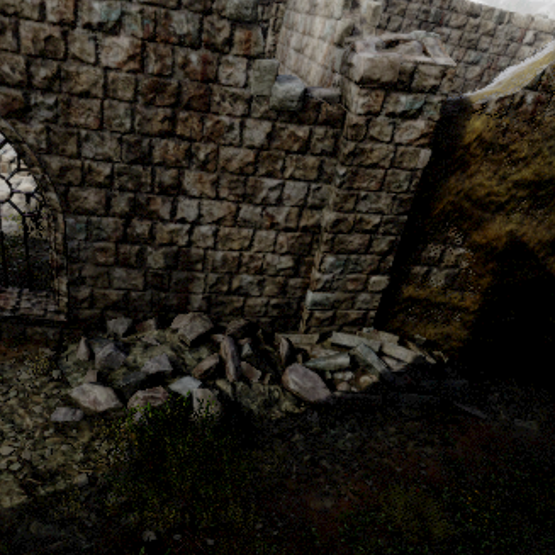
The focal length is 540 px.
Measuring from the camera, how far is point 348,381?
30.3 ft

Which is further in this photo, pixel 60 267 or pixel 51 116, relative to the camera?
pixel 60 267

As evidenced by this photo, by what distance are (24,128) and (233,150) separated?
295cm

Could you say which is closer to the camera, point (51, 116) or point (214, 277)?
point (51, 116)

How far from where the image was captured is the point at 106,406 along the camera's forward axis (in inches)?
293

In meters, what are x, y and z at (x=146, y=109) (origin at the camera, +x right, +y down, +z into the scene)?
(-1.85, -2.32, 7.97)

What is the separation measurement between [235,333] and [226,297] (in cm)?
64

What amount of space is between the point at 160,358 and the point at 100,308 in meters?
1.75

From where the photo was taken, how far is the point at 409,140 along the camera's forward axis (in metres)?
8.37

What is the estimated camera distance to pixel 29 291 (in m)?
9.19

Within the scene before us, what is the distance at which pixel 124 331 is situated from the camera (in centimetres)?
908

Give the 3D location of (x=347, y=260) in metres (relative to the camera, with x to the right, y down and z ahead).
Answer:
(1.15, -0.24, 9.20)

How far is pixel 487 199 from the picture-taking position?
928 centimetres

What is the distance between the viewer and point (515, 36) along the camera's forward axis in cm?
1808

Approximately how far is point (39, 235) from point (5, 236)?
794mm

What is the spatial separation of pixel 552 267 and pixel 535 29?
11.2m

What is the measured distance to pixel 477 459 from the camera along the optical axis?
7.96 m

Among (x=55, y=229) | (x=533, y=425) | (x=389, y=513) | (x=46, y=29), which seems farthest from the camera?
(x=533, y=425)

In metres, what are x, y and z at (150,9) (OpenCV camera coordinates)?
(-1.66, -3.41, 7.46)

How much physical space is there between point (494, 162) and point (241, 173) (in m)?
4.02

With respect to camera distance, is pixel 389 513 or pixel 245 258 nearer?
pixel 389 513

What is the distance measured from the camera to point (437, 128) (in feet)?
27.4

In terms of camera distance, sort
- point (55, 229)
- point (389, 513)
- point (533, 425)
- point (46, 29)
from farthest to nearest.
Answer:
1. point (533, 425)
2. point (55, 229)
3. point (46, 29)
4. point (389, 513)
